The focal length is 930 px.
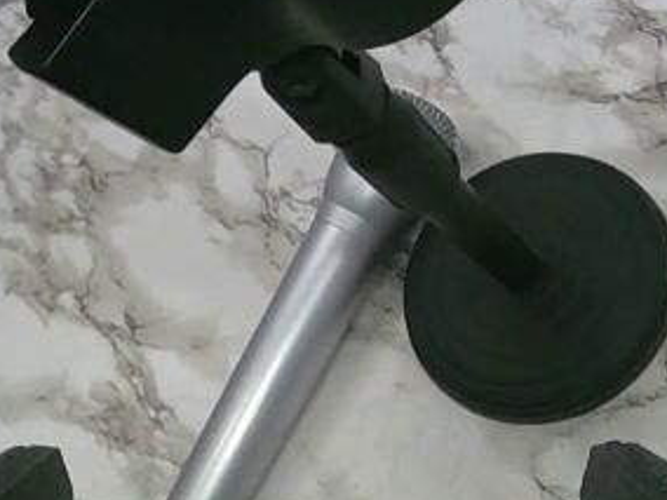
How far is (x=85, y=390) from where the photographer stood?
47.7 cm

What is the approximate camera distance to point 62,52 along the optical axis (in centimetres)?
18.7

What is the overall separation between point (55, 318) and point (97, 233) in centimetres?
5.2

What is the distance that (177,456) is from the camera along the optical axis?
0.430 meters

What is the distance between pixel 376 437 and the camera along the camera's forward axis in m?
0.381

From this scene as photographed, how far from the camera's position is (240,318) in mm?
441

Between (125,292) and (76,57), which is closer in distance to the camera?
(76,57)

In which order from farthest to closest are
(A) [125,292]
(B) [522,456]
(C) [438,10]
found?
(A) [125,292]
(B) [522,456]
(C) [438,10]

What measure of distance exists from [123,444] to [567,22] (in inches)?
11.25

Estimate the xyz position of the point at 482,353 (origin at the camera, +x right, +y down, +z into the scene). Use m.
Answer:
(0.058, 0.041, 0.357)

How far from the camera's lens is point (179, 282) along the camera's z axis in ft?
1.543

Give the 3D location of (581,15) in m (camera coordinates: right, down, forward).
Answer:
(0.107, -0.101, 0.407)

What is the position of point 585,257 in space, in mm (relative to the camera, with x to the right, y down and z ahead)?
(96, 3, 350)

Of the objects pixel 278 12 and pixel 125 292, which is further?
pixel 125 292

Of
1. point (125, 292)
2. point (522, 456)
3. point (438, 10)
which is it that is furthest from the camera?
point (125, 292)

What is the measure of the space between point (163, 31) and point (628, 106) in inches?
9.65

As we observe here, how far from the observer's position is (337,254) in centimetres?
38.2

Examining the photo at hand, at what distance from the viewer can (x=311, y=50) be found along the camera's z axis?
0.709ft

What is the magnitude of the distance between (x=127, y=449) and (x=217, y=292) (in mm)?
89

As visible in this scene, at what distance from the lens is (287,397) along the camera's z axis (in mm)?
386

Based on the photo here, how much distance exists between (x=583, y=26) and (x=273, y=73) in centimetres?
22.8

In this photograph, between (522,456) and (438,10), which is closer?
(438,10)

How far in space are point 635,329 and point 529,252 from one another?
1.89 inches
